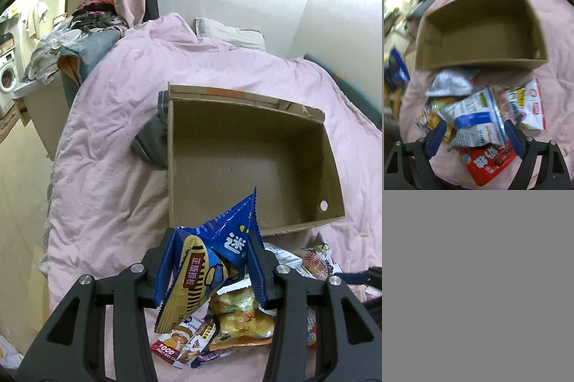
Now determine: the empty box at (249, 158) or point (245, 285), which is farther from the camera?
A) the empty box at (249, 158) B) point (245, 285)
A
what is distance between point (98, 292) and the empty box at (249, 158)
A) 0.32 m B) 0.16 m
A
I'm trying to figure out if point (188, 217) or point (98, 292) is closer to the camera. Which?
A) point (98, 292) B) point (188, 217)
A
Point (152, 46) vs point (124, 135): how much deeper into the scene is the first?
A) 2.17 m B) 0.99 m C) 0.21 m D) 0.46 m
C
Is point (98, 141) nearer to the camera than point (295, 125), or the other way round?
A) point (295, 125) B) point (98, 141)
A
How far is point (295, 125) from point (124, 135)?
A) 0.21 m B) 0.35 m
B
